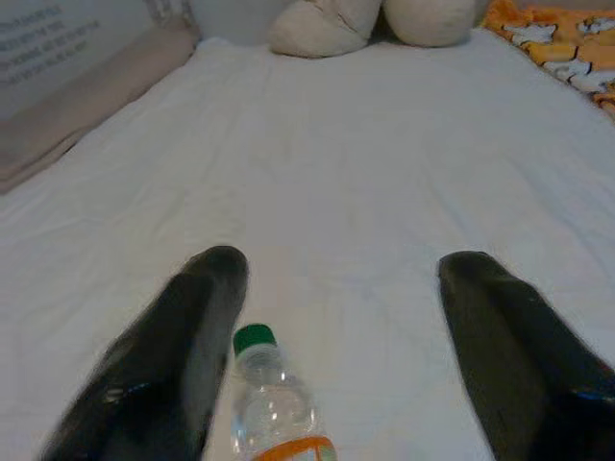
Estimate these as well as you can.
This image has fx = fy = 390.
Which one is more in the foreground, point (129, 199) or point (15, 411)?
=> Point (15, 411).
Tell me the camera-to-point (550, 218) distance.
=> 38.7 centimeters.
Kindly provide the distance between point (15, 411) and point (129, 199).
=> 27.3 centimeters.
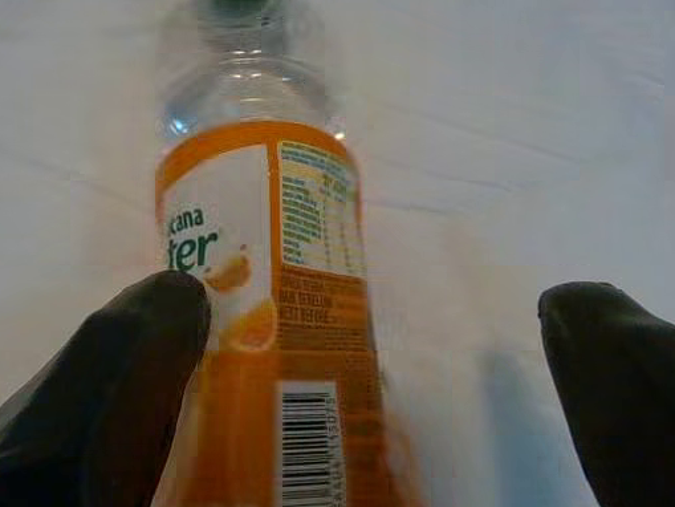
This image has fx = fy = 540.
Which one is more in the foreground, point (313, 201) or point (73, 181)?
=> Point (313, 201).
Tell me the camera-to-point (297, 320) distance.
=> 10.2 centimeters.
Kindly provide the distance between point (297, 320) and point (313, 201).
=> 2.7 centimeters.
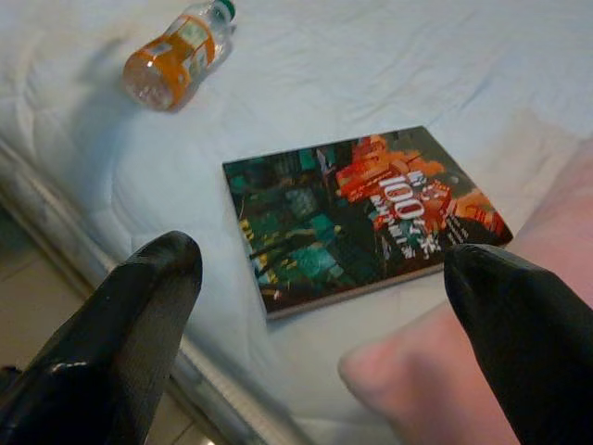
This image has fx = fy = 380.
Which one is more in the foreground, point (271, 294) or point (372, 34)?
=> Point (271, 294).
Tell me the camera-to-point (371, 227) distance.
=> 29.2 centimeters.
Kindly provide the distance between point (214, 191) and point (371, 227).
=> 13.3 centimeters.
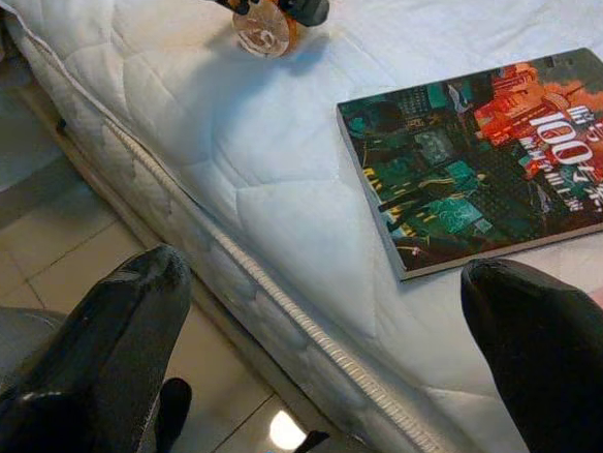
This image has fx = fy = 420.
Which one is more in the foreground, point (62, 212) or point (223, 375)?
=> Point (223, 375).
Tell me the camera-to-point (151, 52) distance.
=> 38.7 centimeters.
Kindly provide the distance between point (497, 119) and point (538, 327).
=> 25.8 centimeters.
